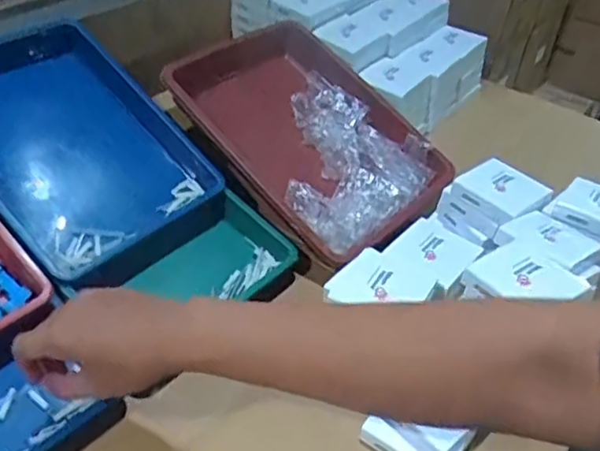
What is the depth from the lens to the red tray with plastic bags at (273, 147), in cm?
81.4
